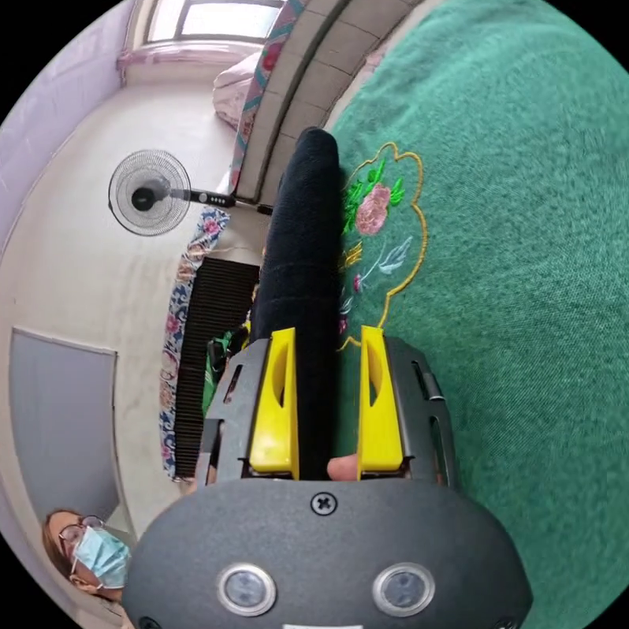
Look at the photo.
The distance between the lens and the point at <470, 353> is 0.103 metres.
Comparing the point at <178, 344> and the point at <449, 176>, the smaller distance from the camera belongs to the point at <449, 176>.
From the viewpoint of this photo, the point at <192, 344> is 1.342 metres away.
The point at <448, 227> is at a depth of 0.130 metres.
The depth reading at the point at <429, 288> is 0.142 metres.
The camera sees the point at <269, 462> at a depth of 0.058 metres.
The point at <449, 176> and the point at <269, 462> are 0.198 metres apart.
